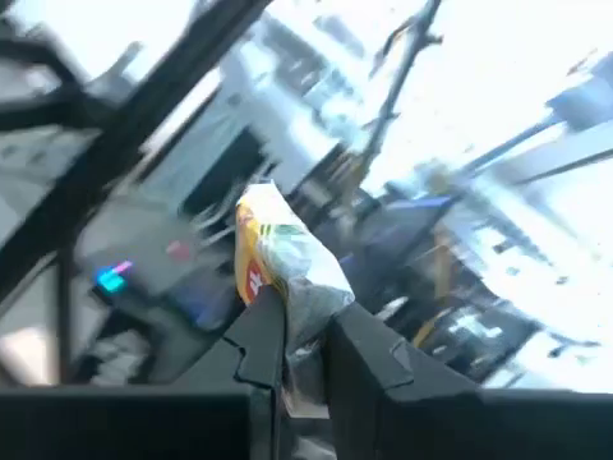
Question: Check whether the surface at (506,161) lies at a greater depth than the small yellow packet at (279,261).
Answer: yes

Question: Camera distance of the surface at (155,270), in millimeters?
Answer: 927 mm

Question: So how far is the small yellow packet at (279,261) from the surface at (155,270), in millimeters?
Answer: 896 mm

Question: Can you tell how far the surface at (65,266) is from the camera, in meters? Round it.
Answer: 0.43 m

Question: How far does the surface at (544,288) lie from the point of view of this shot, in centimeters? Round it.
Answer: 423 cm

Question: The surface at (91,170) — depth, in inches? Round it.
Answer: 16 in

